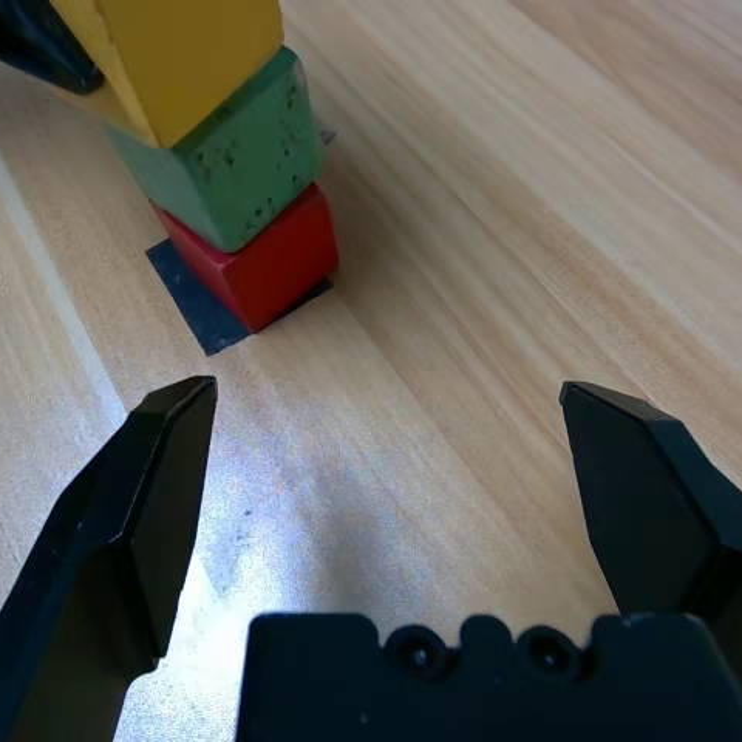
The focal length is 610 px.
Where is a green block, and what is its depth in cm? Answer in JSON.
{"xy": [231, 153], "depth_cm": 15.0}
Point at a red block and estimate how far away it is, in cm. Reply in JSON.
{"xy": [263, 262], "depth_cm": 18.4}
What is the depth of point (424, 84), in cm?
24.8
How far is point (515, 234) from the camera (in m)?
0.210
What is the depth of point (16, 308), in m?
0.224
